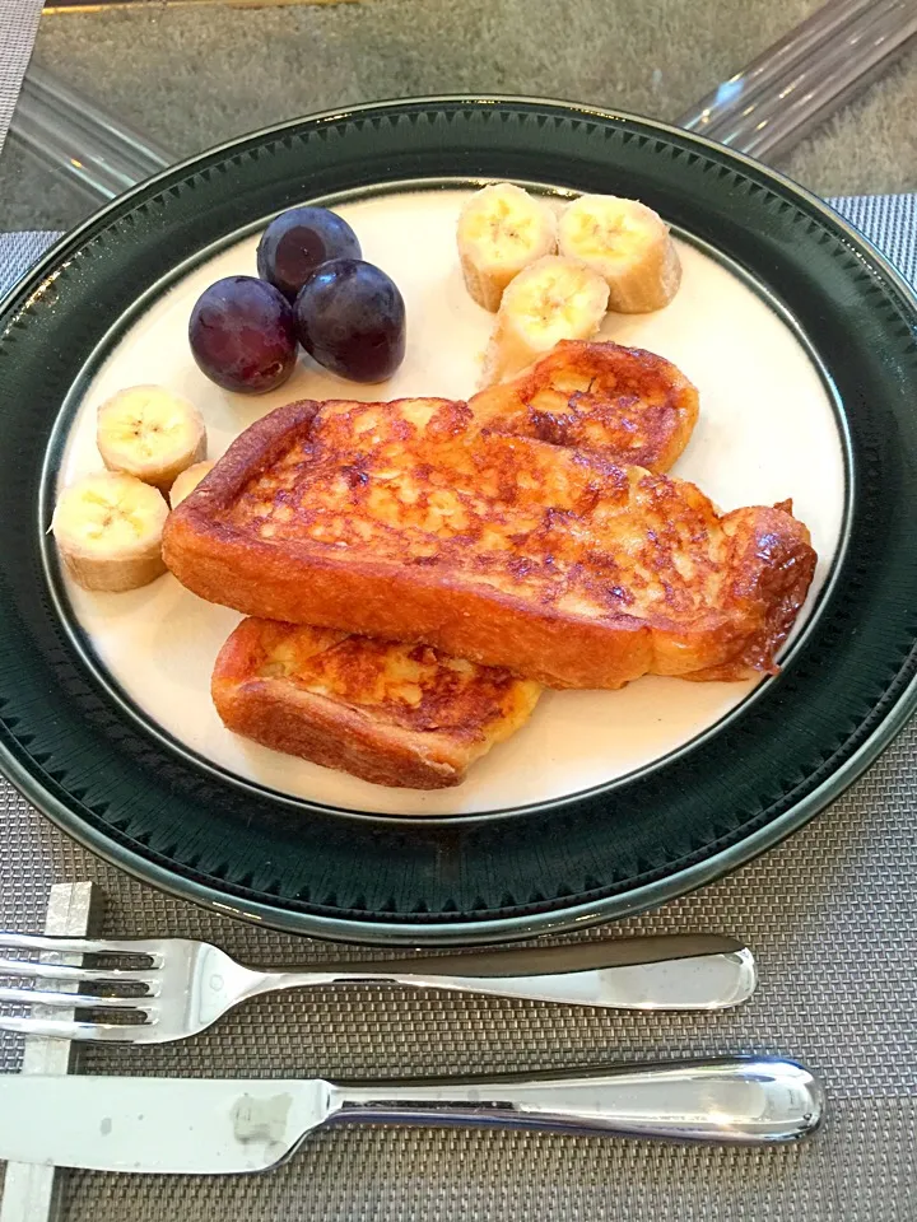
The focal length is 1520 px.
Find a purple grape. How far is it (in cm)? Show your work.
Pixel: (353, 320)
Endpoints: (325, 264), (382, 381)
Size in pixels = √((382 - 325)² + (381 - 264)²) = 130 px
Actual size ≈ 3.5 cm
Distance from the camera = focal length × actual size / size in pixels = 1520 × 3.5 / 130 = 40.9 cm
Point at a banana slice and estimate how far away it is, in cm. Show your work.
Pixel: (544, 313)
Endpoints: (483, 378), (591, 270)
Size in pixels = √((591 - 483)² + (378 - 270)²) = 153 px
Actual size ≈ 4.2 cm
Distance from the camera = focal length × actual size / size in pixels = 1520 × 4.2 / 153 = 41.7 cm
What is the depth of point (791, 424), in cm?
40.3
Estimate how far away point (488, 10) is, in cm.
55.0
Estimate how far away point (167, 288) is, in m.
0.44
